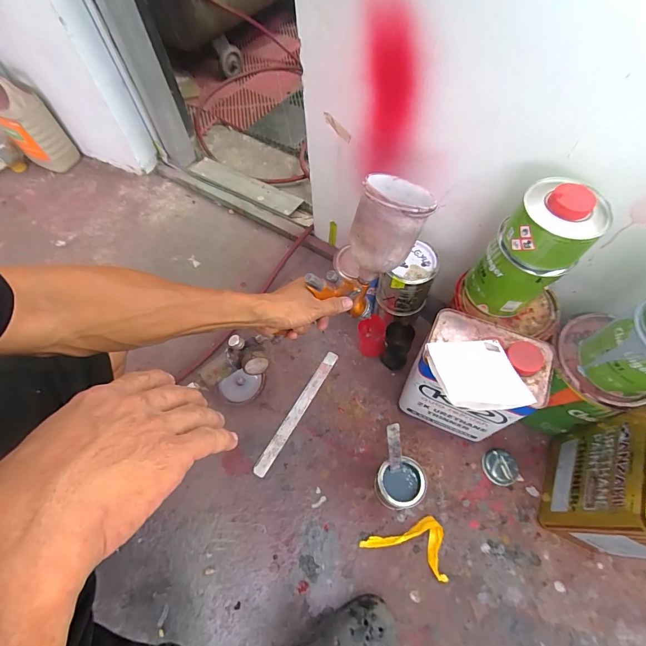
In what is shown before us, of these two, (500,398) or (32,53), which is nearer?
(500,398)

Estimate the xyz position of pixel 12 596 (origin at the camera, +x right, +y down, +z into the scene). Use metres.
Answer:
(-0.115, 0.101, 0.128)

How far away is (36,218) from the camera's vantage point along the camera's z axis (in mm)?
1040

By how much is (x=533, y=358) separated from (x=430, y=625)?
44.1 centimetres

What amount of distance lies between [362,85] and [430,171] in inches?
6.75

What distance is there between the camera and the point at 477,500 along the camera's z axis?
62.1cm

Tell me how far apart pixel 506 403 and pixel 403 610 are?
1.245 feet

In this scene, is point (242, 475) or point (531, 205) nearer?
point (531, 205)

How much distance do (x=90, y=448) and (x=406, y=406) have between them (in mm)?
570

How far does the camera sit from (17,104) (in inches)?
39.16

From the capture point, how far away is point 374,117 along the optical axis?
22.72 inches

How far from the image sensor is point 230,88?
1344 millimetres

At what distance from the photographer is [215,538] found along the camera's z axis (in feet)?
1.980

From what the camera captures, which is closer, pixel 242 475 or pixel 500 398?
pixel 500 398

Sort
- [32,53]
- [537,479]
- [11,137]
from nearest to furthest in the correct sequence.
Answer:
[537,479], [32,53], [11,137]

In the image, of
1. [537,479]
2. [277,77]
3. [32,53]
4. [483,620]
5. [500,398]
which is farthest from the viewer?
[277,77]

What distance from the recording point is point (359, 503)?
626 millimetres

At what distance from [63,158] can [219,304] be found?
1.097m

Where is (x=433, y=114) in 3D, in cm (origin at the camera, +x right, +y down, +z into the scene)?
(16.8, -31.6, 52.8)

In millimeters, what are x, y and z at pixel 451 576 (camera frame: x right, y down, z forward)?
(210, 415, 569)

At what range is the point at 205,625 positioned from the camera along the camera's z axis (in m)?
0.544

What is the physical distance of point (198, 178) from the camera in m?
1.046

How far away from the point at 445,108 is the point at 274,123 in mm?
853
